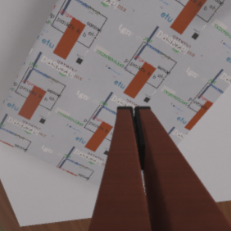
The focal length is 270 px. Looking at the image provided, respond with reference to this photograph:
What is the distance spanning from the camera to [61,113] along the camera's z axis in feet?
0.728

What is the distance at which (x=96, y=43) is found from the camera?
0.629ft

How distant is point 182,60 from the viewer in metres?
0.199

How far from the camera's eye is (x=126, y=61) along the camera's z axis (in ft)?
0.654

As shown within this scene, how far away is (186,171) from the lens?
0.291 ft

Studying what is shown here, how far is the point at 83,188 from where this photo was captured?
0.295 m

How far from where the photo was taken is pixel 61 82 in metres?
0.208

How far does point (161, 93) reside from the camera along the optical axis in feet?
0.700
